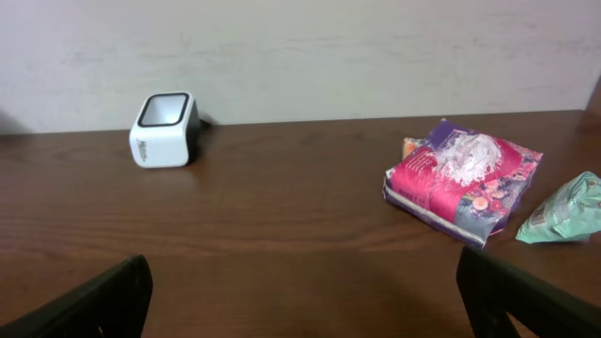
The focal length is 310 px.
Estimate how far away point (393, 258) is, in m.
0.307
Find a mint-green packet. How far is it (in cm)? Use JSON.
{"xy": [563, 211], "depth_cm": 29.3}
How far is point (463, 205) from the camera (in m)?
0.299
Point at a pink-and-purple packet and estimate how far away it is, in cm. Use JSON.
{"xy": [465, 178], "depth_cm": 31.1}
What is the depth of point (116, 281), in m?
0.078
